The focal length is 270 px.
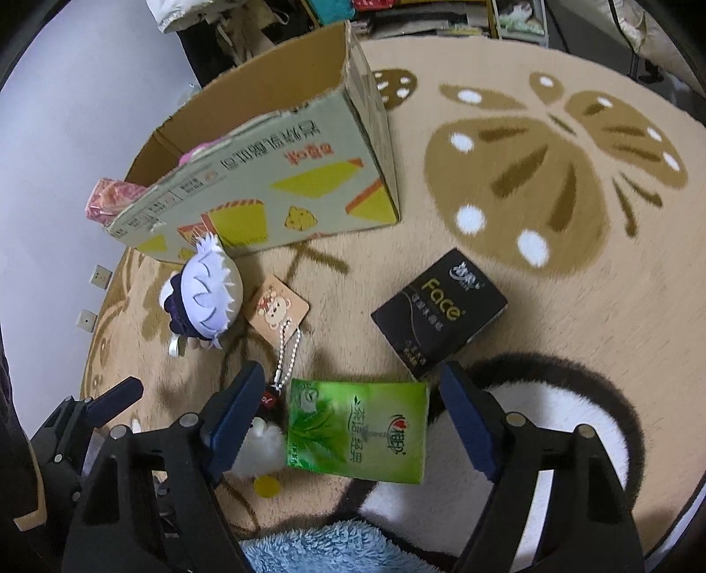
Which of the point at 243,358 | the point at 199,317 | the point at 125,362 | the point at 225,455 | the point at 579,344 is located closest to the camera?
the point at 225,455

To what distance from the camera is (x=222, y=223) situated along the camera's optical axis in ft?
0.585

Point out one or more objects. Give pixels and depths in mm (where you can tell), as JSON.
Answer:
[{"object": "black tissue pack", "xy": [442, 311], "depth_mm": 135}, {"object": "bead chain", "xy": [280, 359]}, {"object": "green tissue pack", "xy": [357, 433], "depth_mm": 121}, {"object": "box", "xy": [265, 177], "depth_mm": 137}]

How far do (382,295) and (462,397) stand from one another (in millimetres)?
96

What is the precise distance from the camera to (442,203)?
179mm

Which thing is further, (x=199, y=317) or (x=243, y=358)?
(x=243, y=358)

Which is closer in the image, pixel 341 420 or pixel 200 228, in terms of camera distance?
pixel 341 420

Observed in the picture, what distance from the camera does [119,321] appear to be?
28.2cm

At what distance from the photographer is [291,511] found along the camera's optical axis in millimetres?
140

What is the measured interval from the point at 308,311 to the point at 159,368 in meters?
0.184

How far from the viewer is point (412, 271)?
17.2 cm

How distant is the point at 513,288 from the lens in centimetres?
14.3

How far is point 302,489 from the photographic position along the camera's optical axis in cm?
14.4

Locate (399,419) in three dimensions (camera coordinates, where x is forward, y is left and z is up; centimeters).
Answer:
(11.8, -2.3, -6.0)

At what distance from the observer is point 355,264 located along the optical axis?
0.187 metres

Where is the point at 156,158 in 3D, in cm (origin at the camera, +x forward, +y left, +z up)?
(22.1, 22.1, 15.2)

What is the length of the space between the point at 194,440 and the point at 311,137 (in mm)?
131

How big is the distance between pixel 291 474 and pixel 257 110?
31.8 centimetres
